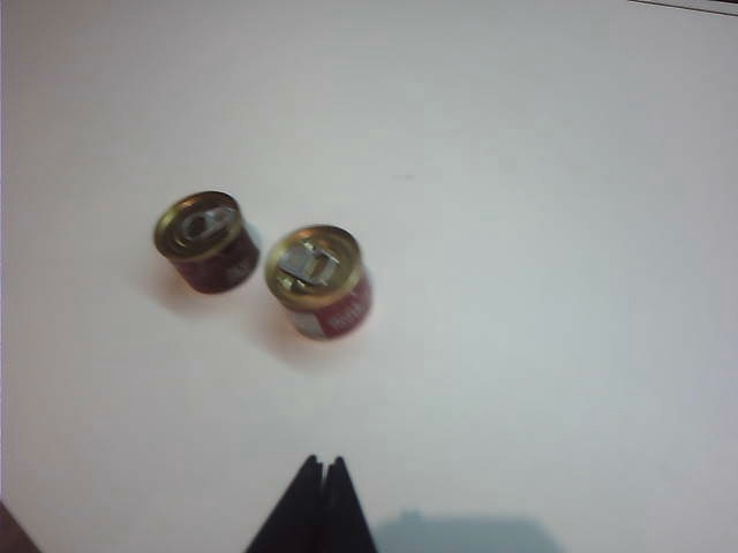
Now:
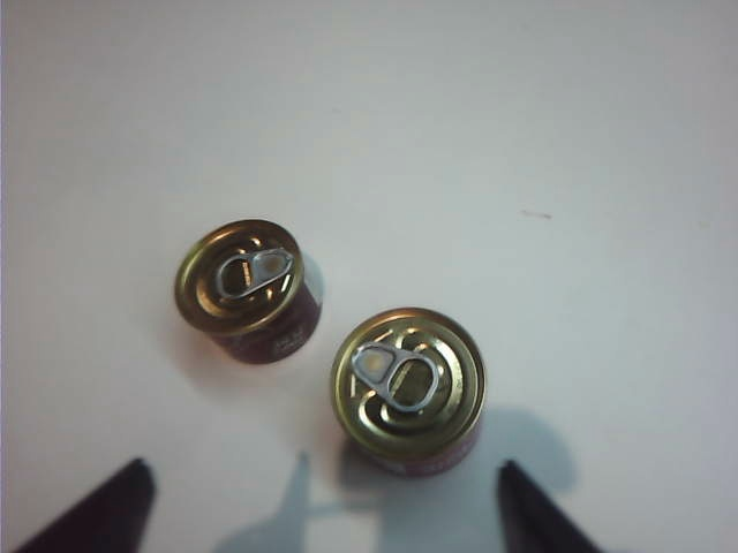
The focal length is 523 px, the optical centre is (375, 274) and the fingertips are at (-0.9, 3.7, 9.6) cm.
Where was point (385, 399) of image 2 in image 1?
[303, 279]
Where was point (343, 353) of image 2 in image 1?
[272, 254]
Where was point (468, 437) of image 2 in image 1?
[355, 294]
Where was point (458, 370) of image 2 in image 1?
[348, 258]
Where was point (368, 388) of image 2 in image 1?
[292, 275]
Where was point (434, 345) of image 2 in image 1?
[333, 248]
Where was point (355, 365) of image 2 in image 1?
[281, 263]
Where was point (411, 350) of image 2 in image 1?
[318, 252]
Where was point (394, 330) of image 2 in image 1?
[308, 242]
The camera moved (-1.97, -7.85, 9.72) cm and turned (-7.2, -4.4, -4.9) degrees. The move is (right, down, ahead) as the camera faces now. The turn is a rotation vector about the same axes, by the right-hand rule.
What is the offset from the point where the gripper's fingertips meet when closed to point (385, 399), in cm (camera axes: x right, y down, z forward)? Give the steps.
In image 1: (303, 279)
Lens distortion: small
With the camera's turn undone = (303, 279) rotated by (7.2, 4.4, 4.9) degrees = (346, 209)
Disparity in y = 209 - 399 = -190 px
Pixels from centre = 209 - 274 = -65 px
Depth = (focal length * move down - pixels from centre * move ahead) / disparity = (523 * (-7.85) - (-65) * 9.72) / (-190) = (-4105.55 - (-631.8)) / (-190) = -3473.75 / (-190) = 18.3 cm
Right of the camera = (x - centre x) * depth / focal length = (385 - 375) * 18.3 / 523 = 0.3 cm
Down from the camera = (y - centre y) * depth / focal length = (399 - 274) * 18.3 / 523 = 4.4 cm
From the fingertips = (right, down, depth) - fingertips = (0.3, 4.4, 18.3) - (-0.9, 3.7, 9.6) = (1.2, 0.7, 8.7) cm
Would closing now pinch that exact spot? no
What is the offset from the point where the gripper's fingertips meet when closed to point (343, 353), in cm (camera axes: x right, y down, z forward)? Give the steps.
In image 1: (272, 254)
Lens distortion: small
With the camera's turn undone = (272, 254) rotated by (7.2, 4.4, 4.9) degrees = (317, 181)
Disparity in y = 181 - 353 = -172 px
Pixels from centre = 181 - 274 = -93 px
Depth = (focal length * move down - pixels from centre * move ahead) / disparity = (523 * (-7.85) - (-93) * 9.72) / (-172) = (-4105.55 - (-903.96)) / (-172) = -3201.59 / (-172) = 18.6 cm
Right of the camera = (x - centre x) * depth / focal length = (343 - 375) * 18.6 / 523 = -1.1 cm
Down from the camera = (y - centre y) * depth / focal length = (353 - 274) * 18.6 / 523 = 2.8 cm
From the fingertips = (right, down, depth) - fingertips = (-1.1, 2.8, 18.6) - (-0.9, 3.7, 9.6) = (-0.2, -0.9, 9.0) cm
Would closing now pinch that exact spot? no
